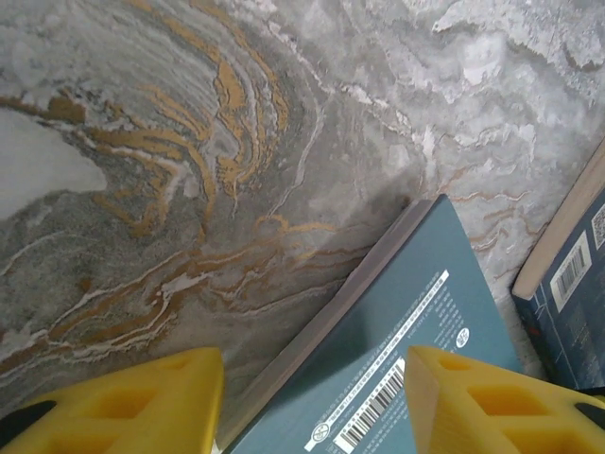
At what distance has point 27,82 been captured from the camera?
0.062 m

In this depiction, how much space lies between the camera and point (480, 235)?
0.147m

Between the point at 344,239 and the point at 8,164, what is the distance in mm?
78

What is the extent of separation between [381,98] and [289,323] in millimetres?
68

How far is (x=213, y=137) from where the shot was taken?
81 mm

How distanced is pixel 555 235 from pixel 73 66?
7.68 inches

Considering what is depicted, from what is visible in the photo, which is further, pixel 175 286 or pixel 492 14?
pixel 492 14

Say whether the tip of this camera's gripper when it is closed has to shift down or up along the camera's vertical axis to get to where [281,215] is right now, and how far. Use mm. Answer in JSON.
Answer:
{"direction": "up", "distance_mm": 38}

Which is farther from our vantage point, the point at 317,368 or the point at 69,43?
the point at 317,368

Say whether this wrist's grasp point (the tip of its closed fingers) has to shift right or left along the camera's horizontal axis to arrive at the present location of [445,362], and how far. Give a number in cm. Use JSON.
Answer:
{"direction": "right", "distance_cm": 2.9}

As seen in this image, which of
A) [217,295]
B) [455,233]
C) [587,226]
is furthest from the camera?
[587,226]

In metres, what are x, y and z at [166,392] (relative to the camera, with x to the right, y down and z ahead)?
(-0.026, 0.030, 0.068)

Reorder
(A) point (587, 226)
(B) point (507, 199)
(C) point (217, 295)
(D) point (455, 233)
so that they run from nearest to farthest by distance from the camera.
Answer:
(C) point (217, 295), (D) point (455, 233), (B) point (507, 199), (A) point (587, 226)

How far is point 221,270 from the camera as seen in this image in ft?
0.290

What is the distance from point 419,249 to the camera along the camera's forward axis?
0.346ft

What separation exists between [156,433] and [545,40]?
17.8 cm

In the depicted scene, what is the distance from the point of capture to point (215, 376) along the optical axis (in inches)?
3.46

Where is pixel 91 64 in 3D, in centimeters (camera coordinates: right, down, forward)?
(-3.9, -2.9, 6.6)

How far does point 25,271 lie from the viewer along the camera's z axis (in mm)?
67

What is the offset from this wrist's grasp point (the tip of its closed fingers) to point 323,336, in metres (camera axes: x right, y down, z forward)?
(0.003, -0.007, 0.002)

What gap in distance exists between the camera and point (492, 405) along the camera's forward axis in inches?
2.82

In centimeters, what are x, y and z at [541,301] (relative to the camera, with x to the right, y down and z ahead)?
(10.9, 3.4, 17.1)

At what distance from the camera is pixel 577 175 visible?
182mm

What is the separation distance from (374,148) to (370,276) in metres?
0.037

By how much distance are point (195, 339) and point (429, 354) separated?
5.5 centimetres

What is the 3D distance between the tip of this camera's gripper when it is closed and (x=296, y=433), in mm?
18
